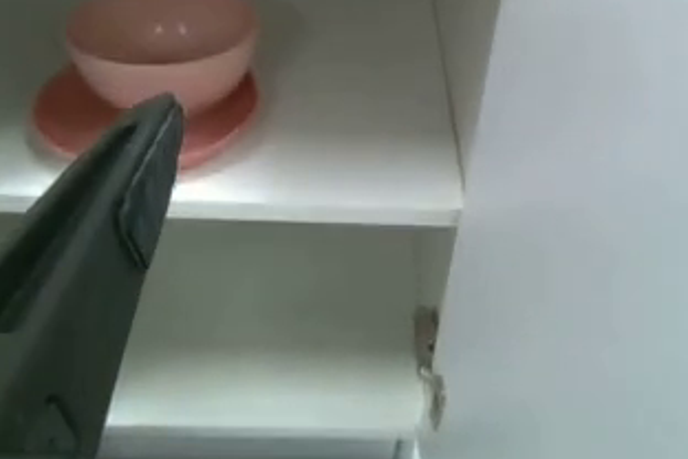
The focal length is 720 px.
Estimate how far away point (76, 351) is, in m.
0.082
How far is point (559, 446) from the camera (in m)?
0.365
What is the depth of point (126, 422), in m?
0.652
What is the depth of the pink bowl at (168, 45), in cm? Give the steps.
Physical size ≈ 13.6 cm
Opposite edges: (66, 36), (252, 54)
Size in pixels = sqrt((252 - 66)^2 + (54 - 36)^2) = 187 px
Depth = focal length * physical size / size in pixels = 720 * 13.6 / 187 = 52.4 cm
